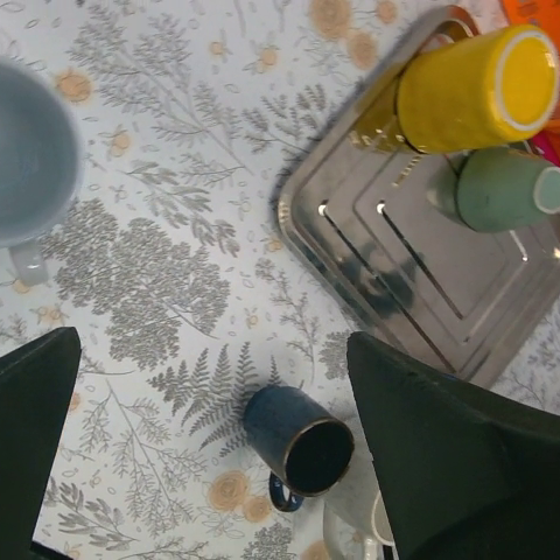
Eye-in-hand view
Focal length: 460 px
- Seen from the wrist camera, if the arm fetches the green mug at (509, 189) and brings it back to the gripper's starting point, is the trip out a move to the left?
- No.
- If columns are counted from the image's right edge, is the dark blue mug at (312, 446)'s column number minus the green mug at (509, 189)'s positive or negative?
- Positive.
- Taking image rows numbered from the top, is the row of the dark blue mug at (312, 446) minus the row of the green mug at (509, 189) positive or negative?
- Positive.
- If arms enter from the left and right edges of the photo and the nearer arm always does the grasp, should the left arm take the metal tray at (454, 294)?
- No.
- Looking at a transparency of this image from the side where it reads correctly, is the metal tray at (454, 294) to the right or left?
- Right.
